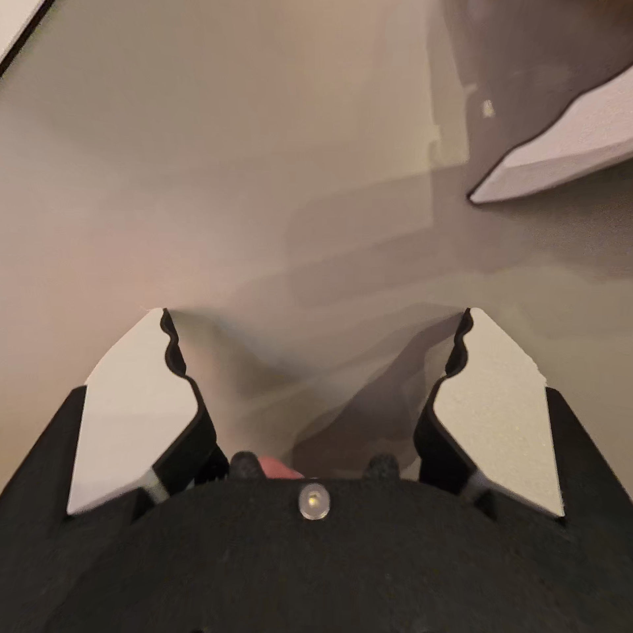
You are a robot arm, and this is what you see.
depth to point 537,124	13.0 centimeters
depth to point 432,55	12.9 centimeters
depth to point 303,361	13.4 centimeters
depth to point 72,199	13.2 centimeters
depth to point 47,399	13.5 centimeters
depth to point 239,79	13.0 centimeters
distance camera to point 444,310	13.3 centimeters
